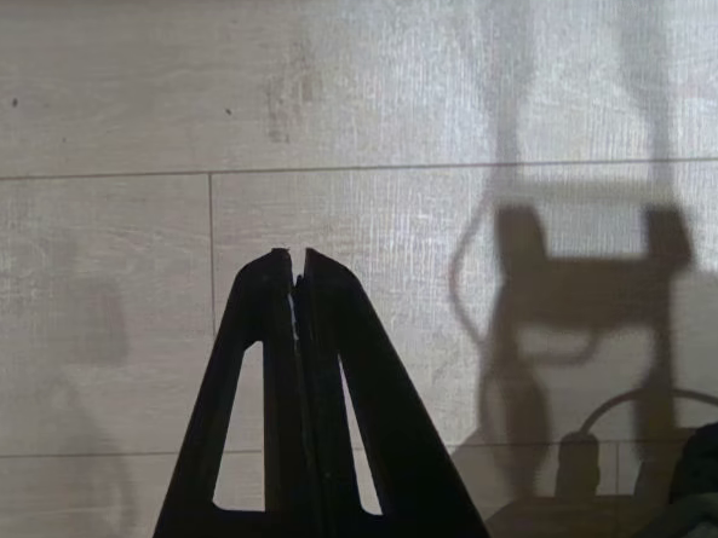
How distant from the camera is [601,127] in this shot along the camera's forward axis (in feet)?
1.883

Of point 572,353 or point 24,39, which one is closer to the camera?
point 24,39

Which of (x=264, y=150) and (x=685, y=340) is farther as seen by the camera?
(x=685, y=340)

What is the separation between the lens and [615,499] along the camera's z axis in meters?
0.587

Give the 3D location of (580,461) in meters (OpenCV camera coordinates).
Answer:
(0.152, 0.136, 0.582)

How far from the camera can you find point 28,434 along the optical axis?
52.1cm

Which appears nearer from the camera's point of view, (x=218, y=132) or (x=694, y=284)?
(x=218, y=132)

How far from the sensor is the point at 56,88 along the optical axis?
1.697 ft

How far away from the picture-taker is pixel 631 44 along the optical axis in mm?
574

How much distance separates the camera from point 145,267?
531mm

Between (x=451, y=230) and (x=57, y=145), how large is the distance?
0.904 ft

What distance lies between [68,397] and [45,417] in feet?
0.073

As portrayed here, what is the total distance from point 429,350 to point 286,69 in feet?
0.708

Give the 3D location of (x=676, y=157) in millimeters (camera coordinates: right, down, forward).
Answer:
(210, -75, 582)

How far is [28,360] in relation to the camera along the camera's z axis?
520 millimetres

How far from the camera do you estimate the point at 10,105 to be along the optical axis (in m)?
0.513

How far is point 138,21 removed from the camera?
524 millimetres

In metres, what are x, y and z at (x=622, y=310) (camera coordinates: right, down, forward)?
(0.178, 0.029, 0.582)

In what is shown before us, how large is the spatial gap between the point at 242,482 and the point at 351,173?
228 millimetres

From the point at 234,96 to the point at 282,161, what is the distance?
2.16 inches

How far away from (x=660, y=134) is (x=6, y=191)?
17.60 inches
